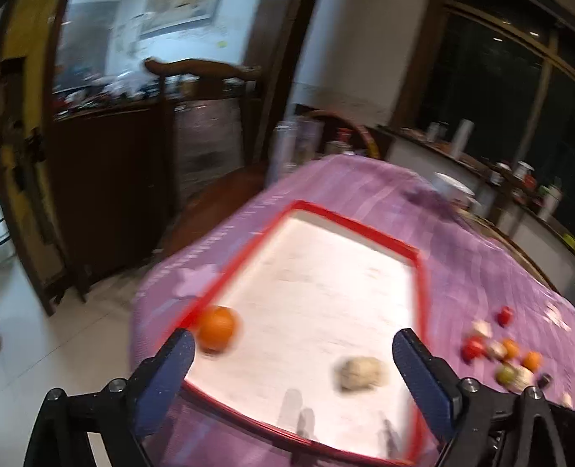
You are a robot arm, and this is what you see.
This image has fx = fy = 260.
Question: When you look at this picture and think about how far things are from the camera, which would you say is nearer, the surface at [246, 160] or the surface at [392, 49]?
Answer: surface at [246, 160]

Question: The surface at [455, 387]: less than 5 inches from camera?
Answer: Yep.

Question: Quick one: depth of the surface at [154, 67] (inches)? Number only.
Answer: 17.0

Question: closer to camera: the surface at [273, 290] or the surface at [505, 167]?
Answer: surface at [273, 290]

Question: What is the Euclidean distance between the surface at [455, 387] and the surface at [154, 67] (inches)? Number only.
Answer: 26.5

